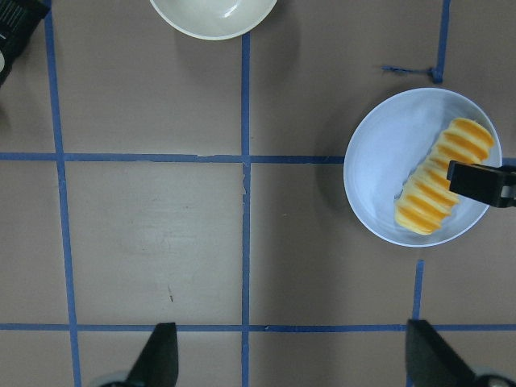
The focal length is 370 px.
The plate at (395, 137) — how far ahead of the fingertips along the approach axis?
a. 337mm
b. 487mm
a

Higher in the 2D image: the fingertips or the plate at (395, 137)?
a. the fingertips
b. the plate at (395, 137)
b

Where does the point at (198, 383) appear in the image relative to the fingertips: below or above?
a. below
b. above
a

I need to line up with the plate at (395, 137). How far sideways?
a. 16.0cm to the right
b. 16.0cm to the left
a

